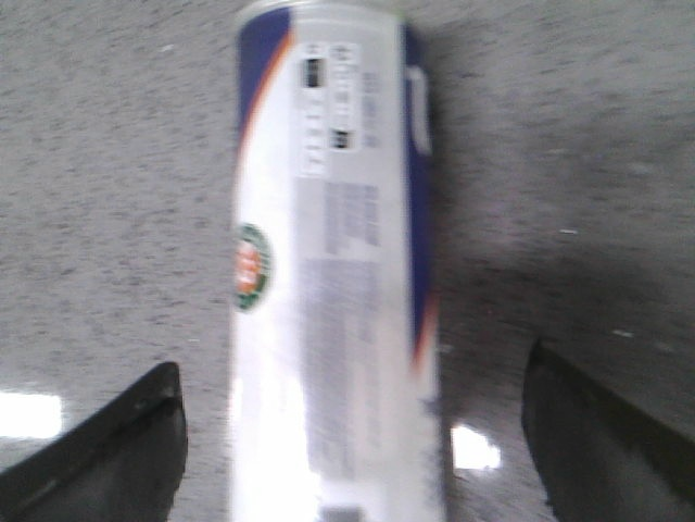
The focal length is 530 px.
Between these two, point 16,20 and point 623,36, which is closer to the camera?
point 623,36

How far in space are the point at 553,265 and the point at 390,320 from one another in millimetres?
98

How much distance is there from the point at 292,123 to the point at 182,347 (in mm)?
147

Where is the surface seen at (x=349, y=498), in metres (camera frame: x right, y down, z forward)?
(0.001, 0.069, 0.149)

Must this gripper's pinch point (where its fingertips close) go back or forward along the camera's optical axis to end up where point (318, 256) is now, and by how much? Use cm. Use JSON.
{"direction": "forward", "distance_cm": 4.0}

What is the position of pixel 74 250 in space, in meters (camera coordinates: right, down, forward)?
(-0.143, 0.001, 0.285)

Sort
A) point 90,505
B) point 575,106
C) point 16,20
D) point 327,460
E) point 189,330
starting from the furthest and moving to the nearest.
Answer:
point 16,20 → point 189,330 → point 575,106 → point 327,460 → point 90,505

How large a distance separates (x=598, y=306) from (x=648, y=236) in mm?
34

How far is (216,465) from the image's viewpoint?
0.823 feet

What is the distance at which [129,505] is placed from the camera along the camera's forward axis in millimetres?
88

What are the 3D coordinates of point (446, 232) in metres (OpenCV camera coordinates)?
(0.045, -0.007, 0.236)

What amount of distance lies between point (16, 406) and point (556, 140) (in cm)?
29.7

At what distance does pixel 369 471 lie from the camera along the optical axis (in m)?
0.15

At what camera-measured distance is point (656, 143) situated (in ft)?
0.72

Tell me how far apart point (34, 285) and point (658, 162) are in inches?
12.05

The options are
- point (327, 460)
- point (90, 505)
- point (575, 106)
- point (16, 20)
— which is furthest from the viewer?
point (16, 20)

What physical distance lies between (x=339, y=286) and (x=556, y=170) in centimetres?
12.4

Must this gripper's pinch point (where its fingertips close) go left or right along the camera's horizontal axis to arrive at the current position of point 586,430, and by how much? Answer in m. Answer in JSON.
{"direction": "right", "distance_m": 0.036}

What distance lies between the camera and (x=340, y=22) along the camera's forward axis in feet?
0.54

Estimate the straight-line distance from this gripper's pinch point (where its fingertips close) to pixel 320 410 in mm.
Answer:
39

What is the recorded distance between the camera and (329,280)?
0.510 ft

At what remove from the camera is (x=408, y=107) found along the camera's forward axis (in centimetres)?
17.1

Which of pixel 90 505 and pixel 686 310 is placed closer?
pixel 90 505

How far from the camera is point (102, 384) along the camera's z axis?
0.889 ft

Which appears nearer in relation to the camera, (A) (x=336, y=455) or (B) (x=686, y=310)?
(A) (x=336, y=455)

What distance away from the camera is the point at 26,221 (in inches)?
11.62

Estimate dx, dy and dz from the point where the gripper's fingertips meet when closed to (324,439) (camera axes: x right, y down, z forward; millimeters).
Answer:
(-9, 22, 34)
